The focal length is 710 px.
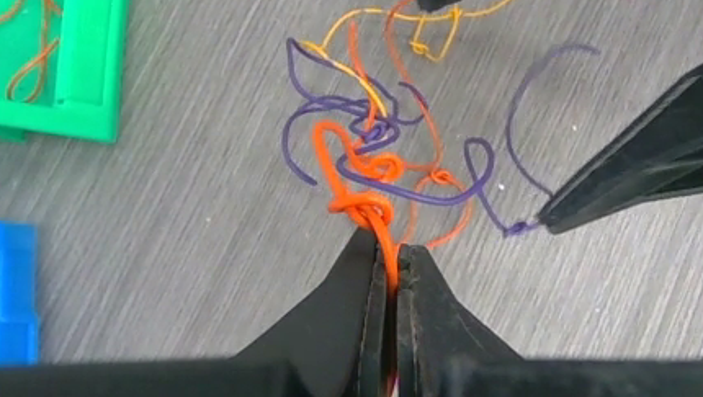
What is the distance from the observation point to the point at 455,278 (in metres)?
0.351

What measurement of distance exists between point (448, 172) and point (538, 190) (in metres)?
0.047

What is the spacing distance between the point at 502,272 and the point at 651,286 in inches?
3.01

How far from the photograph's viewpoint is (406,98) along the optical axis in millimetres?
359

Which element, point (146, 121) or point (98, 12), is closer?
point (98, 12)

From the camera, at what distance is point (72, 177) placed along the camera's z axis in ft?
1.178

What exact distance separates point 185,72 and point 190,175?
5.3 centimetres

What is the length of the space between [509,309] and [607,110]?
0.115 metres

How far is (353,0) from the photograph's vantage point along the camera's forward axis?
1.194 ft

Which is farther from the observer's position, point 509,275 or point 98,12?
point 509,275

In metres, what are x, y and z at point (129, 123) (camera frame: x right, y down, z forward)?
(-0.110, -0.038, 0.361)

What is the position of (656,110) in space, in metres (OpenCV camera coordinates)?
(0.075, -0.022, 0.166)

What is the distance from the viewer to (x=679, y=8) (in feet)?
1.181

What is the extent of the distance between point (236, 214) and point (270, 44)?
8.8 cm

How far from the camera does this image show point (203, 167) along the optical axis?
358mm

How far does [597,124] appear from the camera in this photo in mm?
356

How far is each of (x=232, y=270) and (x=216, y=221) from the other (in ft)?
0.084

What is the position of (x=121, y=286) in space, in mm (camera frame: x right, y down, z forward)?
(-110, 42, 354)

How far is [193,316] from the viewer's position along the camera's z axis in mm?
352

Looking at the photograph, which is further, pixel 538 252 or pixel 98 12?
pixel 538 252

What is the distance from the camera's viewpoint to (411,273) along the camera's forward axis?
0.377ft
